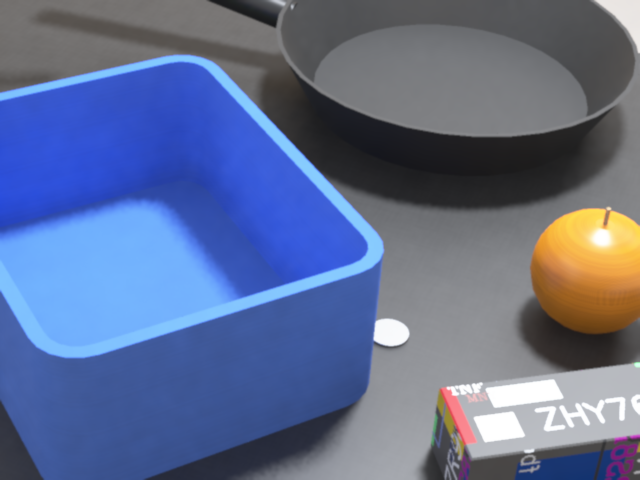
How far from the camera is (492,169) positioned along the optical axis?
860mm

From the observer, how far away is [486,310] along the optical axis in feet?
2.501

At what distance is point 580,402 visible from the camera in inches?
25.61

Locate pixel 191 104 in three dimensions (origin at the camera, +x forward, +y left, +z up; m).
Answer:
(0.805, 0.075, 0.079)

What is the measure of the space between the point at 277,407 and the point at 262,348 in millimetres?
43

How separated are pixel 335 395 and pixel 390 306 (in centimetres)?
9.0

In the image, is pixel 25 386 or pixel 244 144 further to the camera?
pixel 244 144

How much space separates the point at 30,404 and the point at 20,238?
179 millimetres

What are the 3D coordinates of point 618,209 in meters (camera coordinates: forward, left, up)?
(0.847, -0.183, 0.019)

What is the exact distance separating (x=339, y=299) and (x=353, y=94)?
30.8 cm

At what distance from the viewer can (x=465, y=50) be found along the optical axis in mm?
985

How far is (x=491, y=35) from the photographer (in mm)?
1005

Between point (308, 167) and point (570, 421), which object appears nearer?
point (570, 421)

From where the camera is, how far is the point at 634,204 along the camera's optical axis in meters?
0.852

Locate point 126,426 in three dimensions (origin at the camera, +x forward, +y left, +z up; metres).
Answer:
(0.623, 0.087, -0.084)

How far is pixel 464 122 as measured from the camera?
2.980 feet

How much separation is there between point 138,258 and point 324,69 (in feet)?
0.793

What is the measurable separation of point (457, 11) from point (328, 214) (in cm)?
36.6

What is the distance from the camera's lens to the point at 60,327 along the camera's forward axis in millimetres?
726

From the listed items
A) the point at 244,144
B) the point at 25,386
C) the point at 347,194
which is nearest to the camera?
the point at 25,386

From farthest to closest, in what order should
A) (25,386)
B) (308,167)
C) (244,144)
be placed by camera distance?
1. (244,144)
2. (308,167)
3. (25,386)

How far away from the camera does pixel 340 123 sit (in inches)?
34.18
